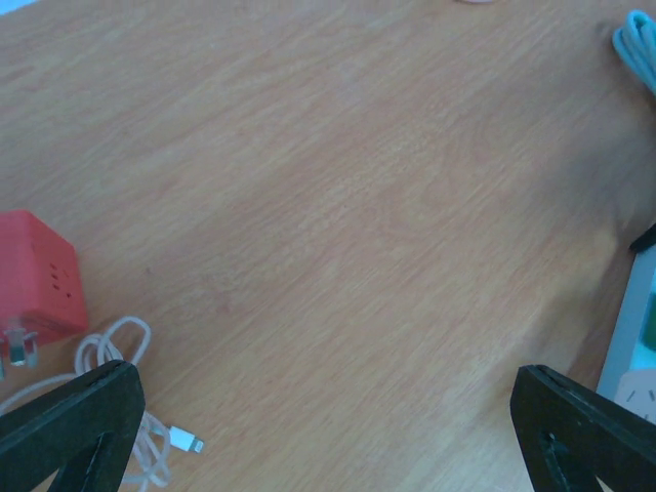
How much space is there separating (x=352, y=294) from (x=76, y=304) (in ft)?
0.560

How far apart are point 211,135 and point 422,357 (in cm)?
22.4

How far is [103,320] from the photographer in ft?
0.820

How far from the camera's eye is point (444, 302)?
27.6 centimetres

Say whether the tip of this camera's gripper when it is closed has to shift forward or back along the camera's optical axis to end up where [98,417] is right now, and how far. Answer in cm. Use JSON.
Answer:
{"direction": "back", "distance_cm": 1.7}

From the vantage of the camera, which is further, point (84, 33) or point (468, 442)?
point (84, 33)

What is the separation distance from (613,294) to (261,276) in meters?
0.255

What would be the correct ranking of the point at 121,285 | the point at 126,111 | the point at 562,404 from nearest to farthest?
the point at 562,404 < the point at 121,285 < the point at 126,111

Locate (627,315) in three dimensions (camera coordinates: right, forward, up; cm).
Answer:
(21.2, 27.8, -5.1)

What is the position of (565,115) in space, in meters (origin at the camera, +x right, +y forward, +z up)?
(0.215, 0.355, 0.114)

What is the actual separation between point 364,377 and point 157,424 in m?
0.123

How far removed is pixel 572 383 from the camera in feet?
0.260

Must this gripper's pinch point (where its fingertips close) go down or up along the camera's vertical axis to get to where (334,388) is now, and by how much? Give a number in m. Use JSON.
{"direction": "down", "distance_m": 0.056}

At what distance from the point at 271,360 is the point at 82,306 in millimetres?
121

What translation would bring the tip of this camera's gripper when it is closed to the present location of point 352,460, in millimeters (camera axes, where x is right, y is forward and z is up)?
(15, 138, -93)

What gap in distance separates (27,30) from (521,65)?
0.435m

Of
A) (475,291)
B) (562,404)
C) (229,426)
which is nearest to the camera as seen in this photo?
(562,404)

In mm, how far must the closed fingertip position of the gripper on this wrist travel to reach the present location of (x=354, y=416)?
164

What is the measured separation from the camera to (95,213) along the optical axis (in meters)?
0.277

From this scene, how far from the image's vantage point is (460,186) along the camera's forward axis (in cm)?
31.5

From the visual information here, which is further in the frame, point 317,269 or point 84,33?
point 84,33

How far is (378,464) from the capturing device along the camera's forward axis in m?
0.233

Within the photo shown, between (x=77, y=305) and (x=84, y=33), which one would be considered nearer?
(x=77, y=305)

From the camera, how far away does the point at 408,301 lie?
10.78 inches

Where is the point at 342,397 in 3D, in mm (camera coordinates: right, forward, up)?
(11, 246, -95)

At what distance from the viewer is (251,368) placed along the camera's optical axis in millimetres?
248

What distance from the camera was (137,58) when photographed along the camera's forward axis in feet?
1.092
